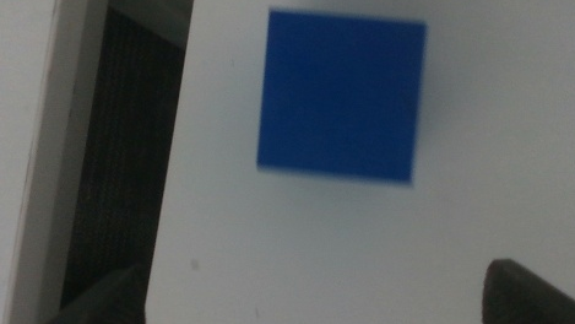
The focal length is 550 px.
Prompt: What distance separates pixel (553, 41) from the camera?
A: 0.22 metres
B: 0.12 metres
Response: A

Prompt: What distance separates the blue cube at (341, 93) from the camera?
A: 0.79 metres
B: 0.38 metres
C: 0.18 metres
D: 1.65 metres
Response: C

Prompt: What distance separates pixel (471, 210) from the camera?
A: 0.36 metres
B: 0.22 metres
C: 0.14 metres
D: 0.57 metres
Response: B

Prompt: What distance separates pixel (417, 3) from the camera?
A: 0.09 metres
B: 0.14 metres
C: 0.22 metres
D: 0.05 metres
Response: C

